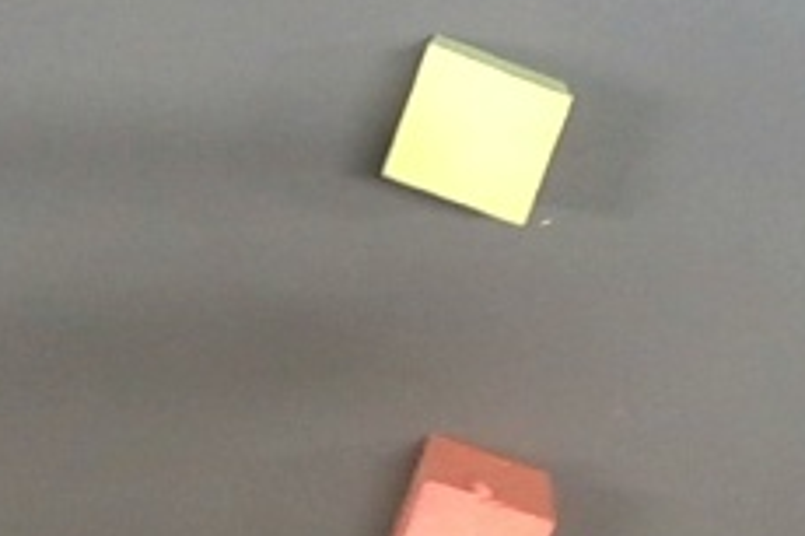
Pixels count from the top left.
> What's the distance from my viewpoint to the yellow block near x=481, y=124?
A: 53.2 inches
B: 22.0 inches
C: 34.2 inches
B: 22.0 inches
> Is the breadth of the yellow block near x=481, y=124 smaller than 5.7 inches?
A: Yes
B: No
A: Yes
